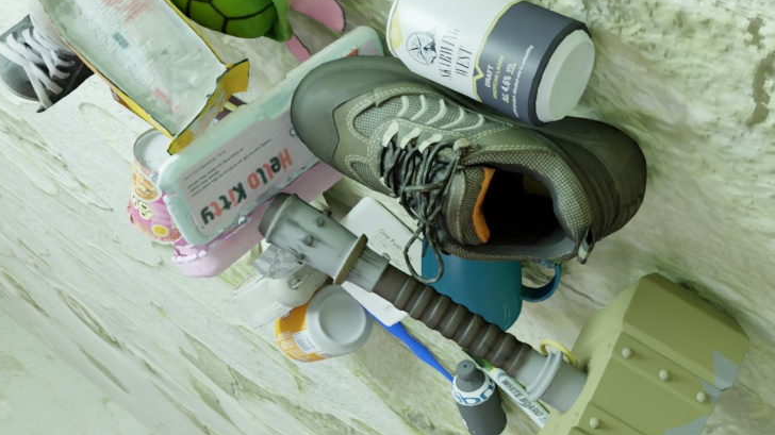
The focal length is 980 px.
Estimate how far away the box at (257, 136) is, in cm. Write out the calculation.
Opposite edges: (165, 206), (384, 50)
Real size parallel to the image plane ≈ 19.8 cm
Size in the image = √((384 - 165)² + (206 - 50)²) = 269 px
Distance from the camera = focal length · real size / size in the image = 980 · 19.8 / 269 = 72.1 cm
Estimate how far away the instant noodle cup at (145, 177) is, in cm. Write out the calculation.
Opposite edges: (148, 129), (162, 244)
Real size parallel to the image plane ≈ 13.1 cm
Size in the image = √((162 - 148)² + (244 - 129)²) = 116 px
Distance from the camera = focal length · real size / size in the image = 980 · 13.1 / 116 = 110.7 cm
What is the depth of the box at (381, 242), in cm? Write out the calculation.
Opposite edges: (380, 203), (381, 322)
Real size parallel to the image plane ≈ 11.4 cm
Size in the image = √((381 - 380)² + (322 - 203)²) = 119 px
Distance from the camera = focal length · real size / size in the image = 980 · 11.4 / 119 = 93.9 cm
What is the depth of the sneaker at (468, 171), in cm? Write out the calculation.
Opposite edges: (291, 111), (634, 216)
Real size parallel to the image plane ≈ 22.2 cm
Size in the image = √((634 - 291)² + (216 - 111)²) = 359 px
Distance from the camera = focal length · real size / size in the image = 980 · 22.2 / 359 = 60.6 cm
